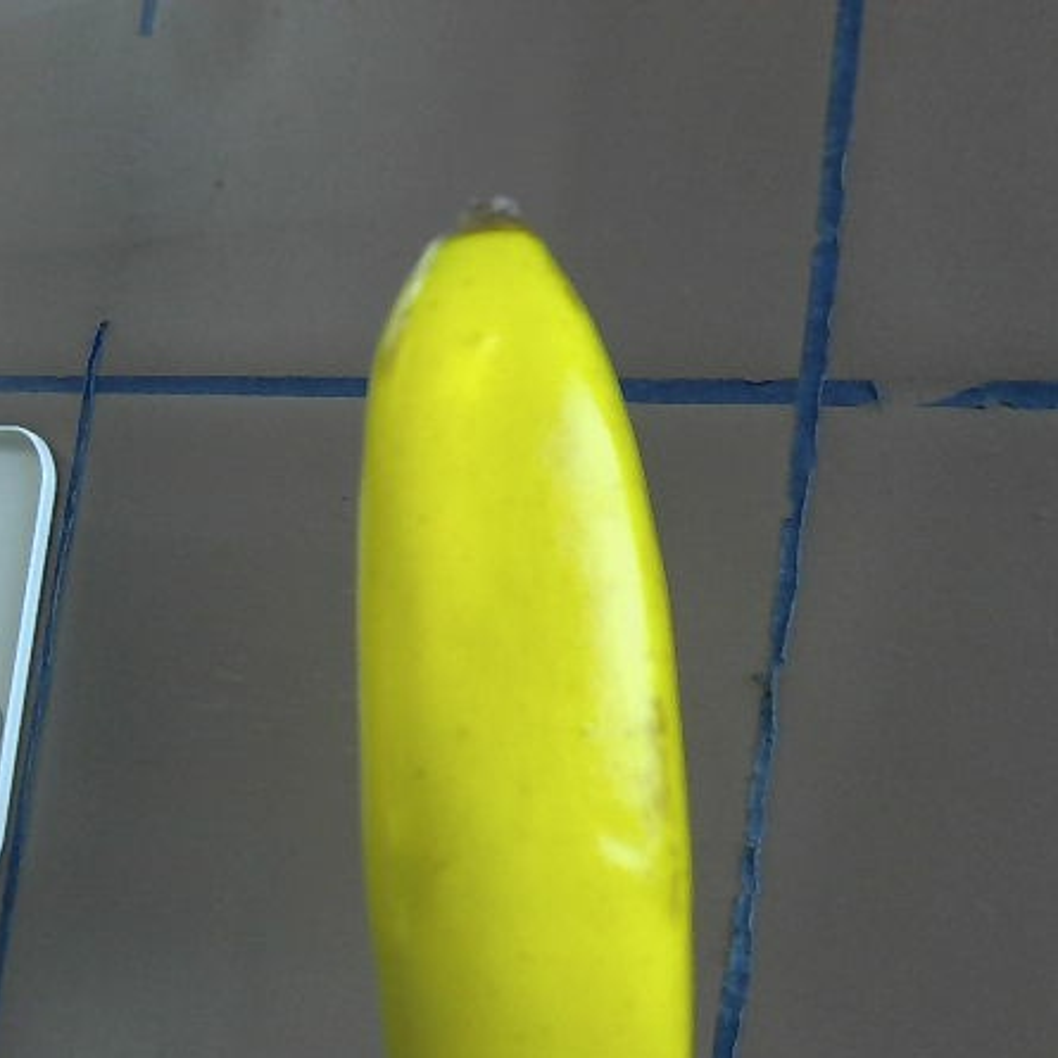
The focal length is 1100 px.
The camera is 41.8 centimeters above the table.
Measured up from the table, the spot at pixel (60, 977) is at 0.0 centimeters.
